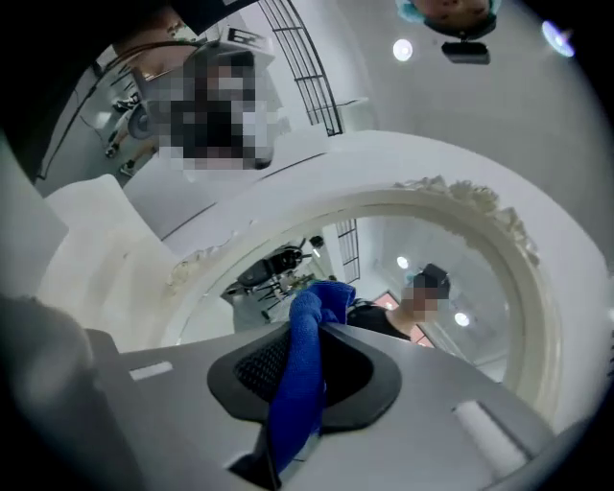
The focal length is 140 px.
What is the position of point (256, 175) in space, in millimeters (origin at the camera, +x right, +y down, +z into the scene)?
(-394, -572, 1050)

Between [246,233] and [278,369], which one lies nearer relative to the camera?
[278,369]

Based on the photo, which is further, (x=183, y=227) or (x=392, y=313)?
(x=183, y=227)

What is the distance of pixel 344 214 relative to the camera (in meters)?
0.34

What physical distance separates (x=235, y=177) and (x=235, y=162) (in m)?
1.08

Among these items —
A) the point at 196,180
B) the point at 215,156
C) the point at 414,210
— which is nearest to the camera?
the point at 215,156

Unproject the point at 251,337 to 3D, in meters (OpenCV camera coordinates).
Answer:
(-0.031, 0.052, 0.073)

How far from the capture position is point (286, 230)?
0.35m

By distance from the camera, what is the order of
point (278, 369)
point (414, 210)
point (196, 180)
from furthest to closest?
point (196, 180) > point (414, 210) > point (278, 369)

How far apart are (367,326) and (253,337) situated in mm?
598

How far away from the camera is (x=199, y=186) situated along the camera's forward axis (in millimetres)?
927

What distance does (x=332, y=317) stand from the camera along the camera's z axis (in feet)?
0.35

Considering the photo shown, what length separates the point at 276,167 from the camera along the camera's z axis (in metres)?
1.07

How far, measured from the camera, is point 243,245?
0.32 m

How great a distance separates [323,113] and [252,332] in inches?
177.95

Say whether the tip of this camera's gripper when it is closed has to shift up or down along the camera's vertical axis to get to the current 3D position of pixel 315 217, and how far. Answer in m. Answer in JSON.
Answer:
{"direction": "up", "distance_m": 0.127}

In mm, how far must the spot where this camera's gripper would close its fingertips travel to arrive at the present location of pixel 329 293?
31

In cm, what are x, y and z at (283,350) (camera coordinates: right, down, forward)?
(-1.4, 6.4, 7.9)

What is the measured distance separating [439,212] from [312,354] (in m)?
0.34

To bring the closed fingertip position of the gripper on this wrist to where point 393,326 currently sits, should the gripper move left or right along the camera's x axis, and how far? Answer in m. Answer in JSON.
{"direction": "right", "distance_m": 0.371}

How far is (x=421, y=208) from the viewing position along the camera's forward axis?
25.5 cm

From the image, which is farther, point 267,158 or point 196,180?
point 196,180

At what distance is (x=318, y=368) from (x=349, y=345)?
27mm

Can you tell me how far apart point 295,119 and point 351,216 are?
3.66 meters

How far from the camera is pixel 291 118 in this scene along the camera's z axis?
2606mm

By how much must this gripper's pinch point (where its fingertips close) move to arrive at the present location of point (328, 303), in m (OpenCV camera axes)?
(0.025, -0.009, 0.004)

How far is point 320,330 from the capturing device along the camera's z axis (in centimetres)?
9.2
